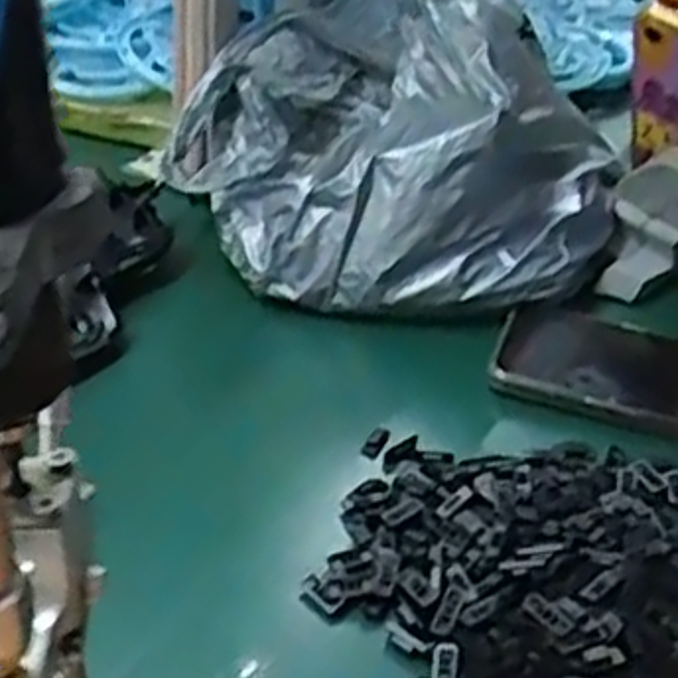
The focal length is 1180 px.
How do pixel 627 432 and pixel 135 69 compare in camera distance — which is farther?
pixel 135 69

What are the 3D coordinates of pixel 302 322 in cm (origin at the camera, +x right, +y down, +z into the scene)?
(-2.0, -0.9, 65.1)

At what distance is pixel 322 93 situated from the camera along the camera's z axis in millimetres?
672

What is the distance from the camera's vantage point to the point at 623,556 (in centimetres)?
48.5

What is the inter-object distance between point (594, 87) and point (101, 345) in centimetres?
45.5

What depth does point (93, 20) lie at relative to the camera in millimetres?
864

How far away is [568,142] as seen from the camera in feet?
2.180

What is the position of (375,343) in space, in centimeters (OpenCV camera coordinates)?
(2.0, 0.2, 63.7)

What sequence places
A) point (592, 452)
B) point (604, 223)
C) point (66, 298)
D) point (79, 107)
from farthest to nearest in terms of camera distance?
point (79, 107) → point (604, 223) → point (66, 298) → point (592, 452)

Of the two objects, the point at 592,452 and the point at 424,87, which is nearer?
the point at 592,452

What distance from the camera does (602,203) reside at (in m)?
0.691

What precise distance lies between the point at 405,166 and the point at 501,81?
2.84 inches

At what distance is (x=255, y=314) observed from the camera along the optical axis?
0.659 metres

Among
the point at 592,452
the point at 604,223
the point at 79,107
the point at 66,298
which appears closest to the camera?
the point at 592,452

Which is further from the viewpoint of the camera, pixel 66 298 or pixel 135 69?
pixel 135 69

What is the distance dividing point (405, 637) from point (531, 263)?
0.243 meters

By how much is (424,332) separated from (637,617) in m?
0.213

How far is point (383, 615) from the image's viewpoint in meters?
0.467

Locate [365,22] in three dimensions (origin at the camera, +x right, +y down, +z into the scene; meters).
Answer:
(0.017, -0.199, 0.734)

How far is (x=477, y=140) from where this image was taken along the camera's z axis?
1.969 feet

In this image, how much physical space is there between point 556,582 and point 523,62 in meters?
0.308

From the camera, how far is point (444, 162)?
1.989ft

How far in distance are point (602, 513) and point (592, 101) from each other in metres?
0.465
